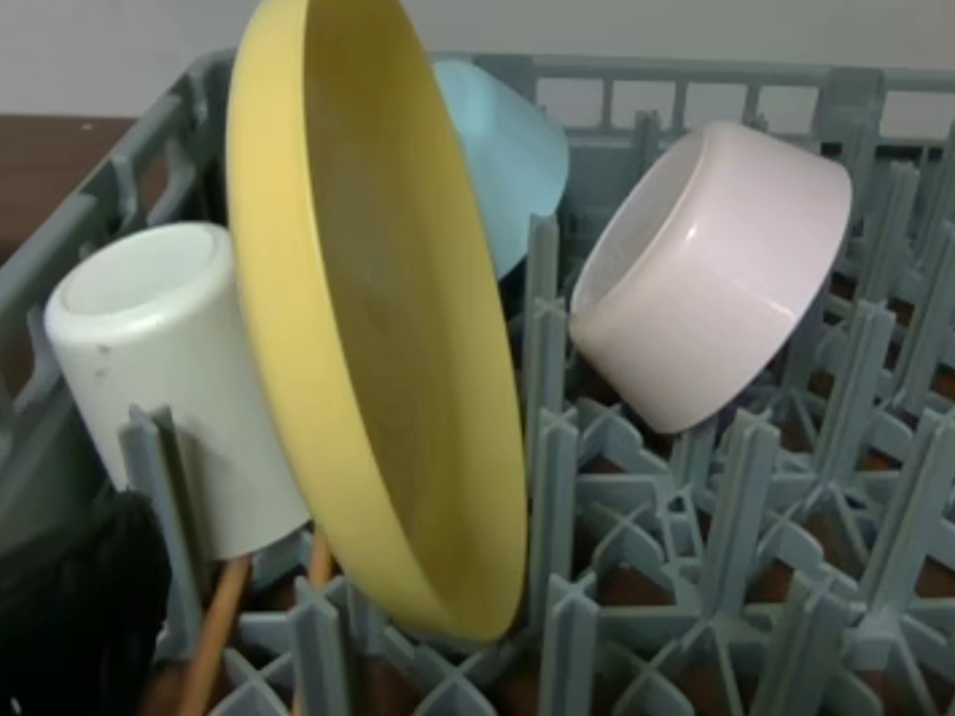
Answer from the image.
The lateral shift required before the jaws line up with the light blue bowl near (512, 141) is three centimetres to the left.
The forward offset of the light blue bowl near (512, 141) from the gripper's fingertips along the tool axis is twenty-six centimetres.
